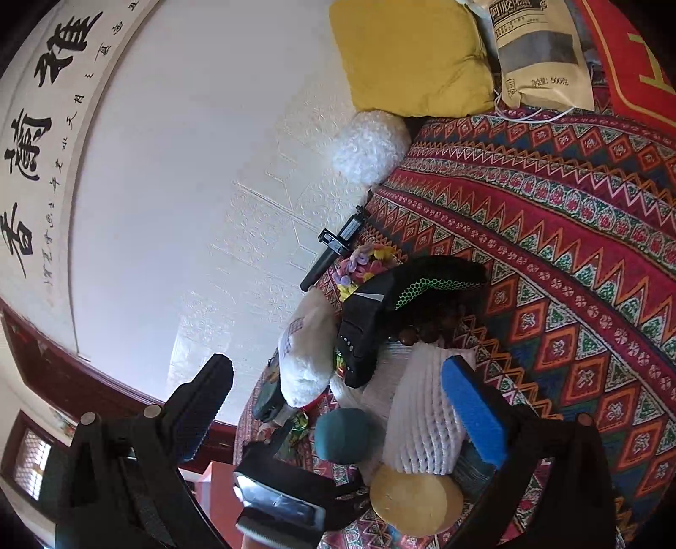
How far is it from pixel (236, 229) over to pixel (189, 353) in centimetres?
around 49.1 centimetres
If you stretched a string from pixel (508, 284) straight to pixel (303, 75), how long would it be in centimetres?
around 59.6 centimetres
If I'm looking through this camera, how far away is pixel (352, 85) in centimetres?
around 47.0 centimetres
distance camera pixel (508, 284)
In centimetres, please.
around 19.6 centimetres
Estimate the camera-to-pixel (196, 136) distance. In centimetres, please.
around 48.9 centimetres
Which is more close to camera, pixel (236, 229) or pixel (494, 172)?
pixel (494, 172)
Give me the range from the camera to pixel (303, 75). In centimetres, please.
around 46.5 centimetres
